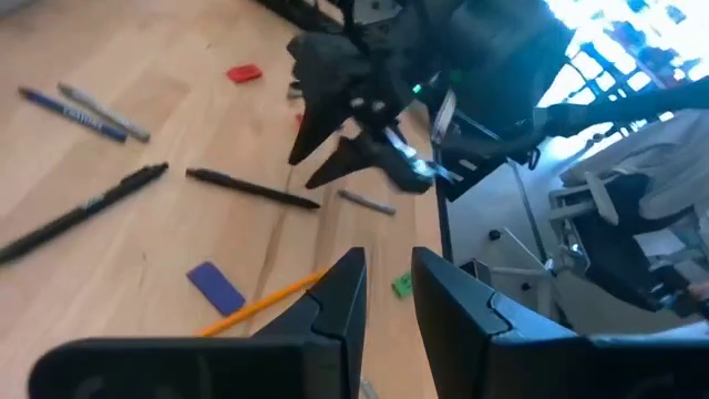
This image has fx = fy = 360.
I'm trying to figure out if pixel <636, 313> or pixel <252, 367> is closer to the camera. Which?

pixel <252, 367>

how far between pixel <390, 217> and pixel <252, 367>
Roughly is fine. Write numbers in words.

forty-four centimetres

Using depth, how far is pixel <359, 242> from pixel <202, 98>? Roughly is fine. Write numbers in words.

twenty-five centimetres

Tell me if pixel <202, 98> is nearer to the camera than 20 centimetres. Write 1 for yes and 0 for no.

0

